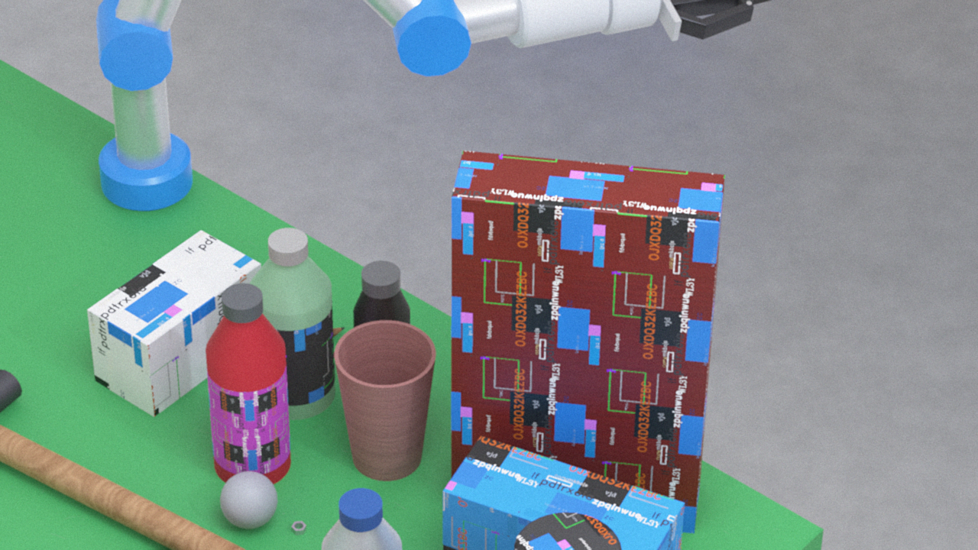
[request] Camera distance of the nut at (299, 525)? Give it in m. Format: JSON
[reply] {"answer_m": 2.08}
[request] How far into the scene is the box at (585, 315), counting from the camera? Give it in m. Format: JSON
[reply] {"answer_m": 1.96}
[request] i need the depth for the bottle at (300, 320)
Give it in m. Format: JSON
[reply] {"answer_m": 2.11}
